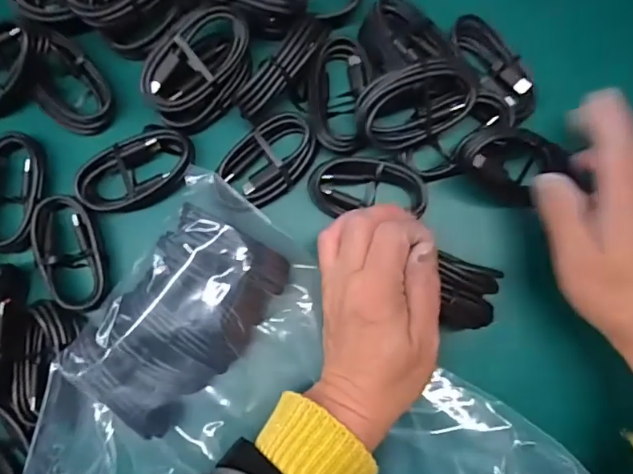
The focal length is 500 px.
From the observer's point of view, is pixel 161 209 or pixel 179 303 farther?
pixel 161 209

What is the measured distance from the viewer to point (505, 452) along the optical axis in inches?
11.42

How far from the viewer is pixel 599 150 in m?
0.270

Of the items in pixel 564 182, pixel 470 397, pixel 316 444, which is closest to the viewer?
pixel 316 444

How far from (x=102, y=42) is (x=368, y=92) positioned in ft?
0.580

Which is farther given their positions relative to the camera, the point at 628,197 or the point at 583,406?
the point at 583,406

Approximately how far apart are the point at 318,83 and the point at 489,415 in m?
0.230

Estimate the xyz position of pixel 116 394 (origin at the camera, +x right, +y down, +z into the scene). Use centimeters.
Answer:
(-11.0, 8.7, 27.4)

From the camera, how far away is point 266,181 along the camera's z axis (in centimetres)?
31.1

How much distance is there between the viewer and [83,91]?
1.104 ft

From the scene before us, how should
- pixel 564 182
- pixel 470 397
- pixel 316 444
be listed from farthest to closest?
pixel 470 397, pixel 564 182, pixel 316 444

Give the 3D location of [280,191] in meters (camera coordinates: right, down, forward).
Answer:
(-0.023, -0.029, 0.314)

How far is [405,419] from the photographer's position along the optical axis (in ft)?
1.030

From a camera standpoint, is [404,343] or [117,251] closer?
[404,343]

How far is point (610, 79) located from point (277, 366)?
0.336 metres

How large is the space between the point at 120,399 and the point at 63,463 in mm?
82

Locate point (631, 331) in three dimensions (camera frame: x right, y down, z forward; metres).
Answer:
(0.161, 0.048, 0.254)

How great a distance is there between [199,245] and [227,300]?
35mm

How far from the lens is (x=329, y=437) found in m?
0.248

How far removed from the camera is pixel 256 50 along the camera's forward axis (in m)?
0.327

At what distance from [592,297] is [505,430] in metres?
0.094

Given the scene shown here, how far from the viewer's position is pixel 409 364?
25.3 centimetres

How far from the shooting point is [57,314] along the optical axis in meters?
0.303
